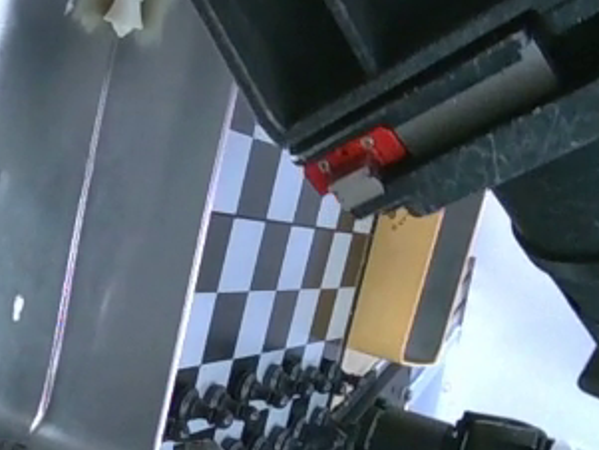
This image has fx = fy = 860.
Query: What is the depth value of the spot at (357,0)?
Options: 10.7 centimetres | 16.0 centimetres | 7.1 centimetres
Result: 16.0 centimetres
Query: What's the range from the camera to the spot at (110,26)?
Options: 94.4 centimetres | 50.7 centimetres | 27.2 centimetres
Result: 27.2 centimetres
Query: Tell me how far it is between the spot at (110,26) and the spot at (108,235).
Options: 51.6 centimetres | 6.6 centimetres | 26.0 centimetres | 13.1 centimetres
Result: 6.6 centimetres
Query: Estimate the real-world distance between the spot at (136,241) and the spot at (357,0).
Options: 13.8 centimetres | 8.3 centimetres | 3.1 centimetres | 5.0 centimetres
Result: 13.8 centimetres
